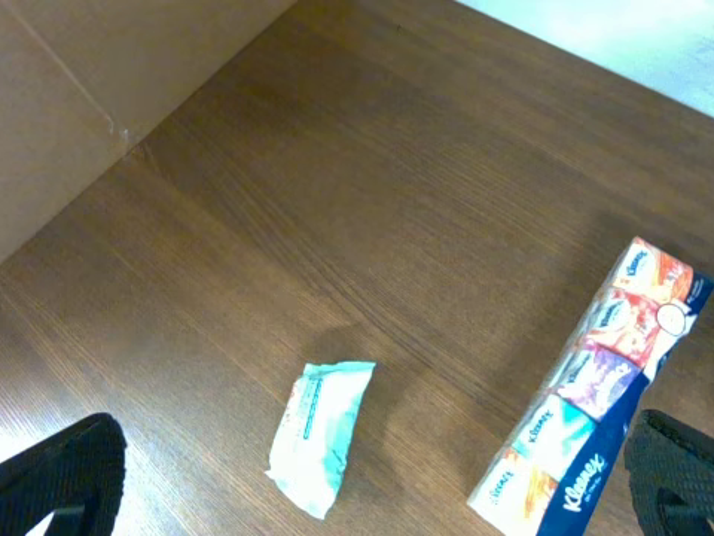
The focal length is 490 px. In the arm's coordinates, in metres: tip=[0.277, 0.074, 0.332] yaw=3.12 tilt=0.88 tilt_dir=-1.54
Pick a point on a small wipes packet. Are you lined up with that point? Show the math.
Small wipes packet: at (314, 431)
Going straight down, the gripper lands at: (416, 477)
Error right in the picture ~ -0.081 m
Error up in the picture ~ 0.033 m
Picture right, in the arm's axes = (cos(yaw), sin(yaw)) = (cos(3.12), sin(3.12)) = (-1.000, 0.022)
Picture up, in the arm's axes = (-sin(yaw), cos(yaw)) = (-0.022, -1.000)
Move = error right * picture right + error up * picture up = -0.081 * (-1.000, 0.022) + 0.033 * (-0.022, -1.000) = (0.080, -0.035) m
Target = tip + move = (0.277, 0.074) + (0.080, -0.035) = (0.357, 0.039) m
Distance to move = sqrt(0.080**2 + (-0.035)**2) = 0.087 m
Lined up (within 0.02 m)? 0.087 >= 0.02, so no
